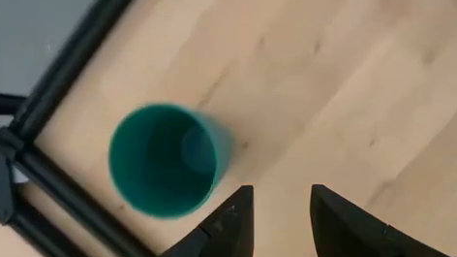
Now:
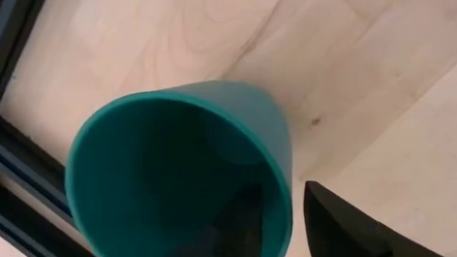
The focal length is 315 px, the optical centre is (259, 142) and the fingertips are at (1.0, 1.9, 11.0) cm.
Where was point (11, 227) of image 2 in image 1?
[29, 226]
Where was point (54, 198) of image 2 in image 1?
[70, 202]
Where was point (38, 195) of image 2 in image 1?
[57, 200]
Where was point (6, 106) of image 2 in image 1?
[42, 139]
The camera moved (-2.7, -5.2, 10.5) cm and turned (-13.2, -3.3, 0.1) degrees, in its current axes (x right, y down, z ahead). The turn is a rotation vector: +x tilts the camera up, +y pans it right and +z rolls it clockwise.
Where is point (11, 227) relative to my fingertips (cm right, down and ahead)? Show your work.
Match in image 1: (29, 226)
Lens distortion: small
Corrected for the turn = (29, 226) rotated by (13.2, 3.3, -0.1) degrees = (63, 150)
Disparity in y = 150 - 227 = -77 px
Pixels from centre = 150 - 142 = 8 px
Depth = (focal length * move down - pixels from centre * move ahead) / disparity = (315 * (-5.2) - 8 * 10.5) / (-77) = (-1638 - 84) / (-77) = -1722 / (-77) = 22.4 cm
Right of the camera ~ -18.0 cm
Down from the camera ~ 6.1 cm
Offset = (right, down, depth) - fingertips = (-18.0, 6.1, 22.4) - (1.0, 1.9, 11.0) = (-19.0, 4.2, 11.4) cm
Between the fingers? no
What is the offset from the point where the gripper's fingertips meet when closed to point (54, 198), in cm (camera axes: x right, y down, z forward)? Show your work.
Match in image 1: (70, 202)
Lens distortion: small
Corrected for the turn = (70, 202) rotated by (13.2, 3.3, -0.1) degrees = (97, 128)
Disparity in y = 128 - 198 = -70 px
Pixels from centre = 128 - 142 = -14 px
Depth = (focal length * move down - pixels from centre * move ahead) / disparity = (315 * (-5.2) - (-14) * 10.5) / (-70) = (-1638 - (-147)) / (-70) = -1491 / (-70) = 21.3 cm
Right of the camera = (x - centre x) * depth / focal length = (54 - 259) * 21.3 / 315 = -13.9 cm
Down from the camera = (y - centre y) * depth / focal length = (198 - 142) * 21.3 / 315 = 3.8 cm
Offset = (right, down, depth) - fingertips = (-13.9, 3.8, 21.3) - (1.0, 1.9, 11.0) = (-14.9, 1.9, 10.3) cm
Between the fingers? no
